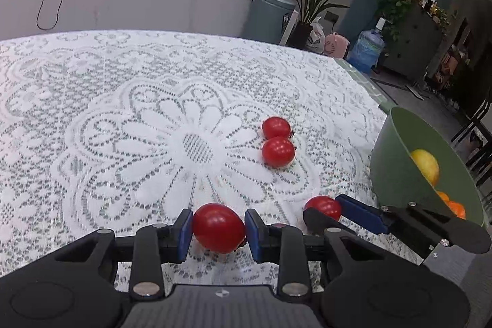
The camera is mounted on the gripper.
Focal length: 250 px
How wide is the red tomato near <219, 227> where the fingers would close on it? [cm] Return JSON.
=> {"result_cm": 3.5}
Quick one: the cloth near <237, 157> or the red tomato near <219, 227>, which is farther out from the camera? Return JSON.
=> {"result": "cloth"}
